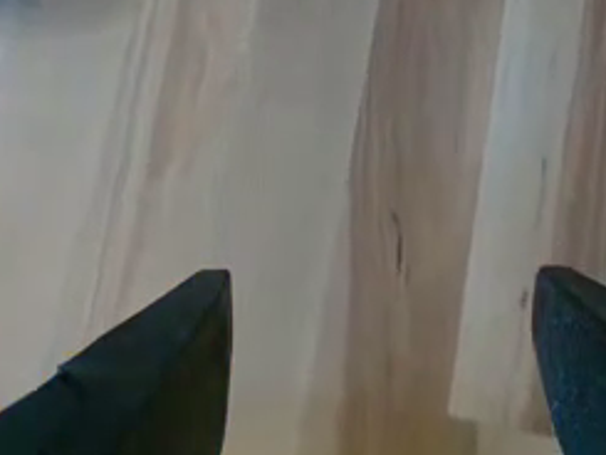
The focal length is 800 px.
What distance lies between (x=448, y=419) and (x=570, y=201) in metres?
0.081

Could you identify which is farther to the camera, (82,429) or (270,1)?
(270,1)

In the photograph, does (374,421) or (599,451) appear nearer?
(599,451)

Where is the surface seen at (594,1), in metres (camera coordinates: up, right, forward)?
(0.079, 0.103, 0.273)

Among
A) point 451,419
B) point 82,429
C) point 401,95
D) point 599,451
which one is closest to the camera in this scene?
point 82,429

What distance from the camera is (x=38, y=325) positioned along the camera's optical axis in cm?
27.7

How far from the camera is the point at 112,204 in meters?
0.282

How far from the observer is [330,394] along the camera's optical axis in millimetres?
262

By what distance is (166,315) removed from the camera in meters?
0.090

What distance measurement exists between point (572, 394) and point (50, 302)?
219 millimetres

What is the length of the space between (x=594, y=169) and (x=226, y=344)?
7.88 inches

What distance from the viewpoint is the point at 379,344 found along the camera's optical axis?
263 mm

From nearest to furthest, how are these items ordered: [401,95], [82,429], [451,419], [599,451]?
[82,429] → [599,451] → [451,419] → [401,95]

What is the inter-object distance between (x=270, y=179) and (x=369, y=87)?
0.155 ft

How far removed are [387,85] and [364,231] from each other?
0.171 ft

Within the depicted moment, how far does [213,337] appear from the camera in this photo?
91 millimetres

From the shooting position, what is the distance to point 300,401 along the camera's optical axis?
0.262 m

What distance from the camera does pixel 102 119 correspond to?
288 mm

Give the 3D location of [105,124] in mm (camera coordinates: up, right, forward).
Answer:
(37, -71, 287)

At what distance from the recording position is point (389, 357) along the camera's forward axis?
261 millimetres

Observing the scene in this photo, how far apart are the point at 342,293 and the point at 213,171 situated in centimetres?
6.1

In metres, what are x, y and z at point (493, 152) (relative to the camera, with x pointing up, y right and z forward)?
(0.026, 0.065, 0.269)

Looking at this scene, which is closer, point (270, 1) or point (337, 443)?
point (337, 443)
